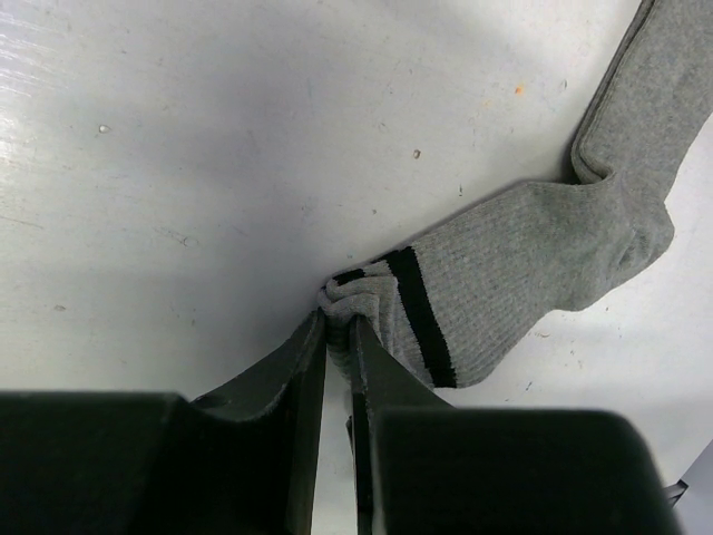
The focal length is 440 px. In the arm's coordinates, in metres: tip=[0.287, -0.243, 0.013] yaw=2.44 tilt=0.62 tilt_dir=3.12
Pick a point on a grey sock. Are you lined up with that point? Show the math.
Grey sock: at (524, 268)
Where the gripper would land if it went straight down: (335, 320)
Error right in the picture: about 0.085 m
Error up in the picture: about 0.001 m
Picture right, in the arm's axes = (cos(yaw), sin(yaw)) = (cos(2.44), sin(2.44)) = (-0.764, 0.645)
Picture up, in the arm's axes = (-sin(yaw), cos(yaw)) = (-0.645, -0.764)
Move = error right * picture right + error up * picture up = 0.085 * (-0.764, 0.645) + 0.001 * (-0.645, -0.764) = (-0.066, 0.054) m
New position = tip + move = (0.287, -0.243) + (-0.066, 0.054) = (0.221, -0.189) m
Distance to move = sqrt((-0.066)^2 + 0.054^2) = 0.085 m
Lined up (within 0.02 m)? 0.085 >= 0.02, so no
